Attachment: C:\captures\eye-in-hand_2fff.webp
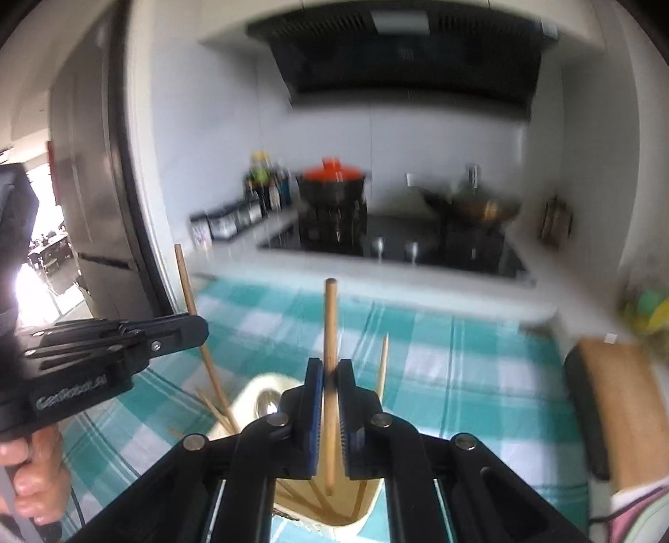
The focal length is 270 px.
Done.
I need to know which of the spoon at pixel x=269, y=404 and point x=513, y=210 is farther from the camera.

point x=513, y=210

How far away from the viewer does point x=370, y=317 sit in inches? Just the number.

21.8

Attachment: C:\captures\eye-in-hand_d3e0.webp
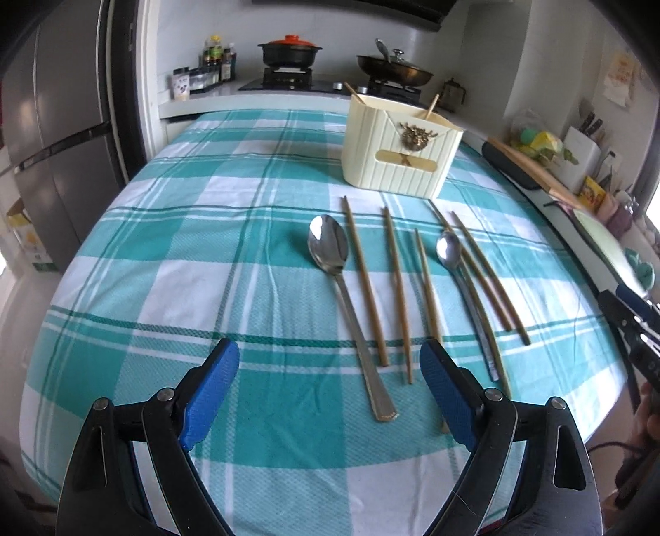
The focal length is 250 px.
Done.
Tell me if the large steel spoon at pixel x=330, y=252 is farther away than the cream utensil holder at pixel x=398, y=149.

No

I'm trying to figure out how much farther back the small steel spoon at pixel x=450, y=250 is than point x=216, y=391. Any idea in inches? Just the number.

7.2

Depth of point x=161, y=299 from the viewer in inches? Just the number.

7.7

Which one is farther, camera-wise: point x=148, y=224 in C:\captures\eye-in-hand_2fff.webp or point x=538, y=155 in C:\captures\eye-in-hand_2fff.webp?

point x=538, y=155 in C:\captures\eye-in-hand_2fff.webp

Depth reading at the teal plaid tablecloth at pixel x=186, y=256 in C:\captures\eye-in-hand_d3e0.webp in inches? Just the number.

9.1

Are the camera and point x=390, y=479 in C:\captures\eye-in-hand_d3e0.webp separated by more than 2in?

Yes

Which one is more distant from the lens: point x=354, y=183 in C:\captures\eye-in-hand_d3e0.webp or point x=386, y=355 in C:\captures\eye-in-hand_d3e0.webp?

point x=354, y=183 in C:\captures\eye-in-hand_d3e0.webp

